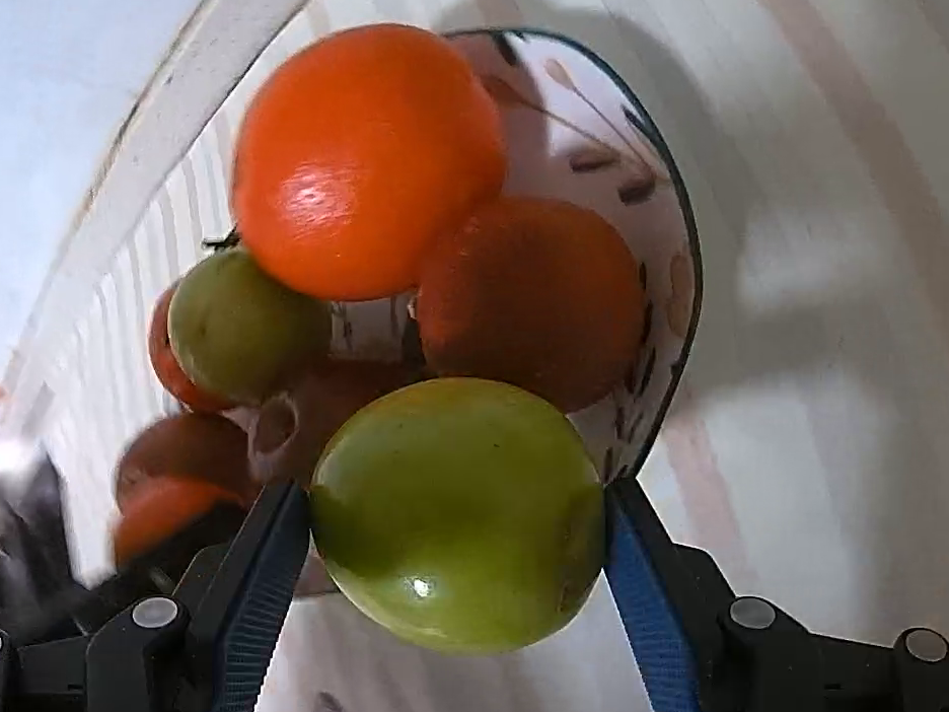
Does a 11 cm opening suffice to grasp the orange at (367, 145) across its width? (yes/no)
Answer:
Yes
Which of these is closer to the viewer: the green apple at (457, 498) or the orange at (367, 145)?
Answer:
green apple
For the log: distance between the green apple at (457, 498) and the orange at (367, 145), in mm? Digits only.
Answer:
91
